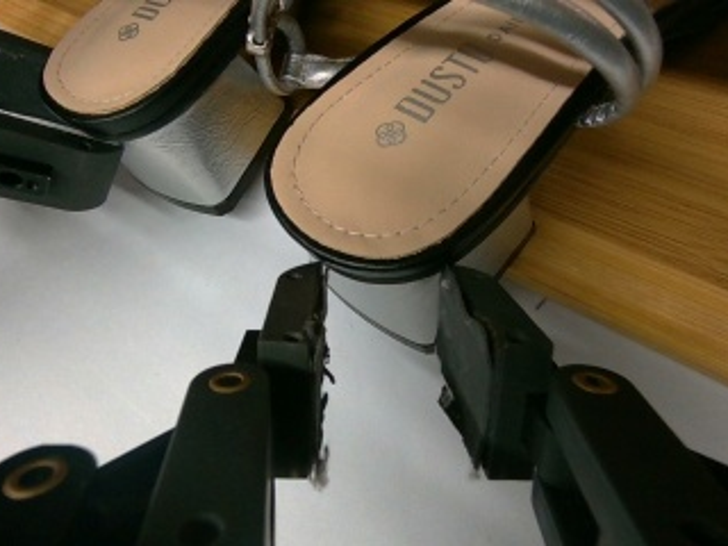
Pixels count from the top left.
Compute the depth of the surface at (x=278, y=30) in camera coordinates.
About 15.0 centimetres
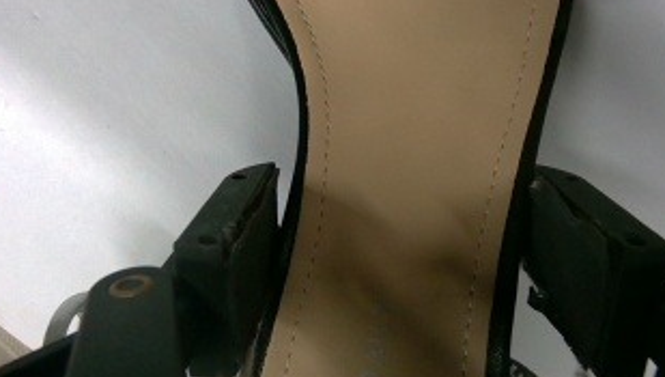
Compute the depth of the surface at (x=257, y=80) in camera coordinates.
About 12.8 centimetres
